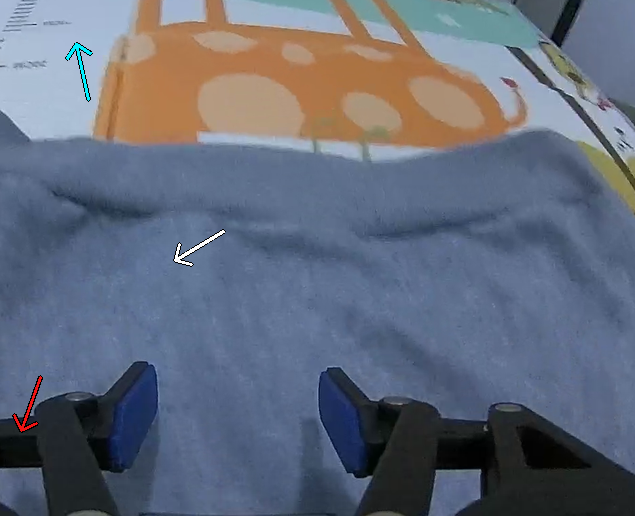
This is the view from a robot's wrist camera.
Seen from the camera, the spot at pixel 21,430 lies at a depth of 3.2 in.
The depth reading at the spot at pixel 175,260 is 8.4 in.
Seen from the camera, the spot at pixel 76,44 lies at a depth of 14.2 in.
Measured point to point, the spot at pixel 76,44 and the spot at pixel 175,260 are 10.6 in apart.
